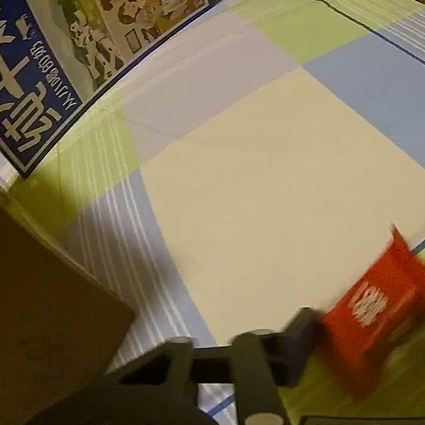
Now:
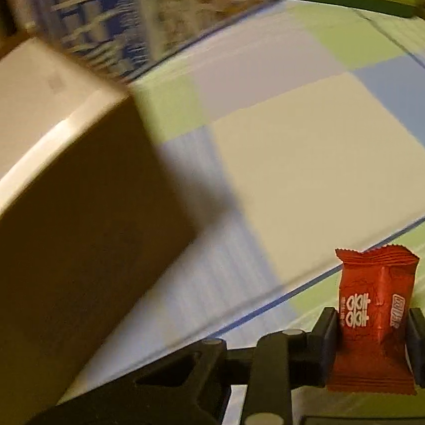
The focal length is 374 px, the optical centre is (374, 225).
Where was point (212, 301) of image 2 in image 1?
hidden
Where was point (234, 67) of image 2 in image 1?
[169, 89]
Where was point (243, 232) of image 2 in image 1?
[186, 308]
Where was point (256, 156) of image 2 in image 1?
[194, 201]
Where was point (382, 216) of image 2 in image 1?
[357, 259]
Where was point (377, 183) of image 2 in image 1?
[347, 212]
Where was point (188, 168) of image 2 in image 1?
[121, 230]
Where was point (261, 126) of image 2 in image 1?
[198, 158]
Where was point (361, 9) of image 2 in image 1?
out of view
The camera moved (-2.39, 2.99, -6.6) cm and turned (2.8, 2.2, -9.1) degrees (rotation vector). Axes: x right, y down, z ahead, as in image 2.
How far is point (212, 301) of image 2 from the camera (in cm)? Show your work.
Match in image 1: hidden, so can't triangulate
Depth ≈ 20.3 cm
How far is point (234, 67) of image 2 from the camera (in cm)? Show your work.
Match in image 1: (169, 89)
Lens distortion: too large to triangulate
Depth ≈ 33.3 cm
